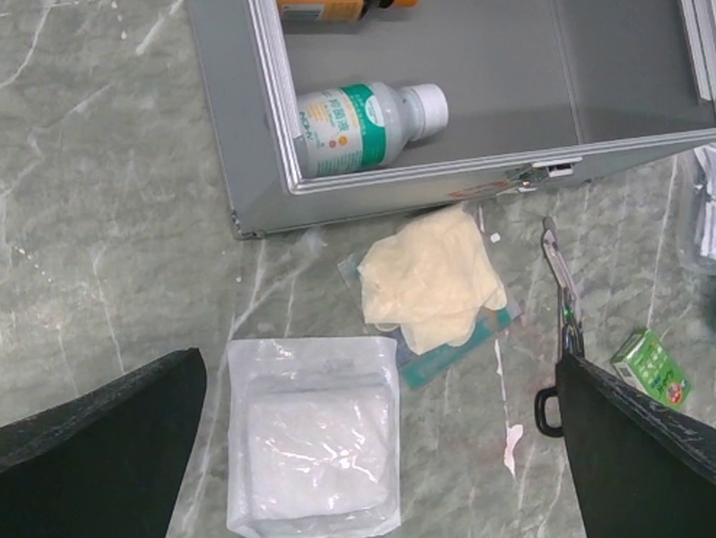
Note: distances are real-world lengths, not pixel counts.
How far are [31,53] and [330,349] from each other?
0.209 meters

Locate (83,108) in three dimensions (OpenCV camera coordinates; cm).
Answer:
(-13.5, -7.9, 32.3)

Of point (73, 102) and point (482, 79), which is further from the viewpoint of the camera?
point (482, 79)

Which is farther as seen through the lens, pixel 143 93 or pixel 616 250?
pixel 616 250

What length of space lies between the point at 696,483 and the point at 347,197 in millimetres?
208

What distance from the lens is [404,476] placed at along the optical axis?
1.185 feet

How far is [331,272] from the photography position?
1.176 feet

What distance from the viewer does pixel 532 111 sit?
419 millimetres

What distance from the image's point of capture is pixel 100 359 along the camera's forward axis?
313 millimetres

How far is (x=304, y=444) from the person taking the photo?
0.326 meters

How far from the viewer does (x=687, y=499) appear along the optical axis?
0.255ft

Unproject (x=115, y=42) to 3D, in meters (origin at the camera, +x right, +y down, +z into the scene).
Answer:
(-0.122, -0.114, 0.331)

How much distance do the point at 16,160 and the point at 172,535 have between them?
0.646 feet

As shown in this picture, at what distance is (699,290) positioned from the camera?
46.0cm

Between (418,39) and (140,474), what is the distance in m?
0.339

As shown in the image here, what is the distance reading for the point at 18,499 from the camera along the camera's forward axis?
0.081 m

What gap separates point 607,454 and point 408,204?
0.245m

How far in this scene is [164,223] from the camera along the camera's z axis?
0.330 metres

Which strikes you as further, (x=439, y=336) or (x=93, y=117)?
(x=439, y=336)

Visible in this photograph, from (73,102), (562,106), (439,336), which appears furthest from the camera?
(562,106)

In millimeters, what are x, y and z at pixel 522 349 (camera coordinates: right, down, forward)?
(107, 52, 398)

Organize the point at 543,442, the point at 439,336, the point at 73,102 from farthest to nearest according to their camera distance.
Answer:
the point at 543,442 → the point at 439,336 → the point at 73,102

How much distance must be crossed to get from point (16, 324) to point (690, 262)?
0.442 metres
